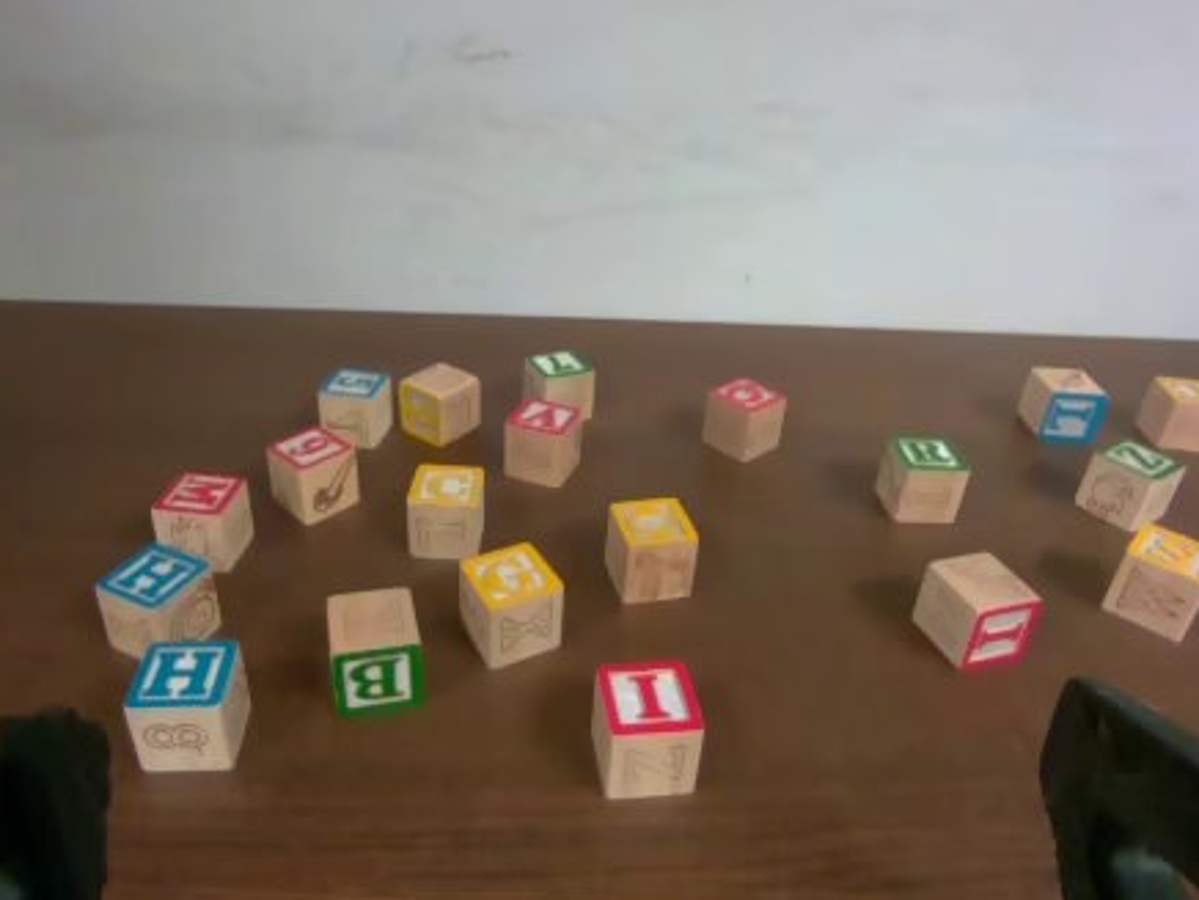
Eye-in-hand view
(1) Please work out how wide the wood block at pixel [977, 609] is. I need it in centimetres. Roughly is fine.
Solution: 5cm
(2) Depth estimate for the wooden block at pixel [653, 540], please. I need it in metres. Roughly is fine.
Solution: 0.36m
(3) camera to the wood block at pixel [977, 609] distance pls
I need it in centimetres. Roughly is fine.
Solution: 33cm
